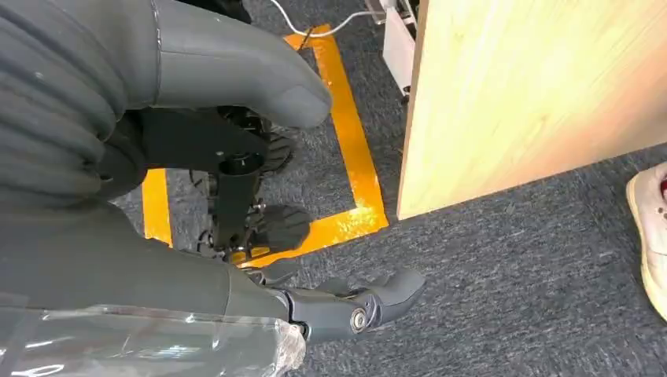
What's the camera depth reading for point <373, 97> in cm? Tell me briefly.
Close to 88.0 centimeters.

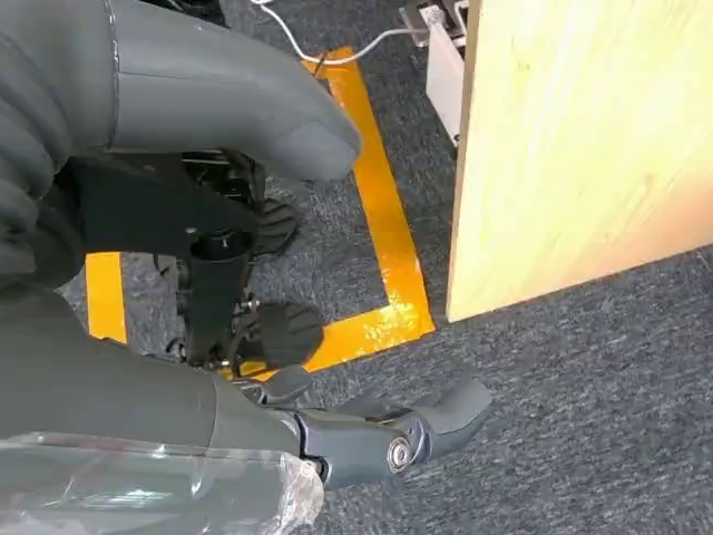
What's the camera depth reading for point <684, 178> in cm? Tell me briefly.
Close to 49.0 centimeters.

